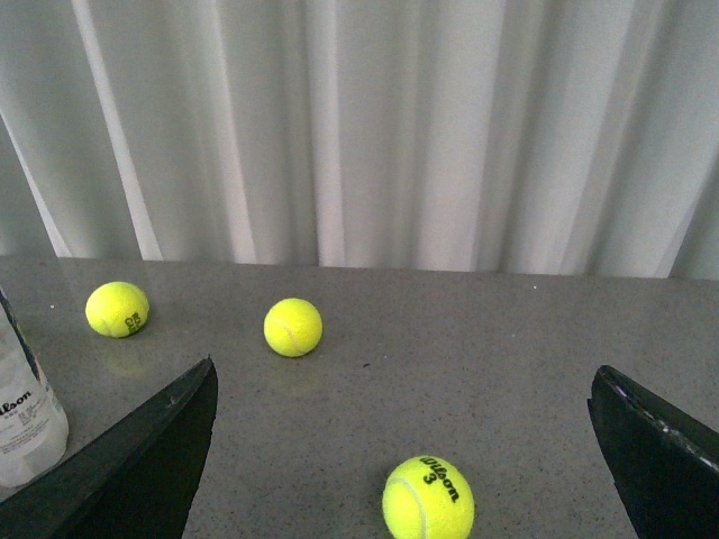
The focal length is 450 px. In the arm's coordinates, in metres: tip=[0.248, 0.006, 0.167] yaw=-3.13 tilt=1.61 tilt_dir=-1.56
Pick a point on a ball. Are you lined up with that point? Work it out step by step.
Ball: pixel (428, 502)
Spot straight below the gripper: below the image
Error right in the image ≈ 0.033 m
Error up in the image ≈ 0.121 m
Image right, in the arm's axes = (cos(yaw), sin(yaw)) = (cos(-3.13), sin(-3.13)) = (-1.000, -0.012)
Image up, in the arm's axes = (-sin(yaw), cos(yaw)) = (0.012, -1.000)
Move = error right · image right + error up · image up = 0.033 · (-1.000, -0.012) + 0.121 · (0.012, -1.000) = (-0.032, -0.121) m
New position = tip + move = (0.248, 0.006) + (-0.032, -0.121) = (0.216, -0.115) m
Length of the move = √((-0.032)² + (-0.121)²) = 0.125 m
Lined up (within 0.02 m)? 0.125 ≥ 0.02, so no
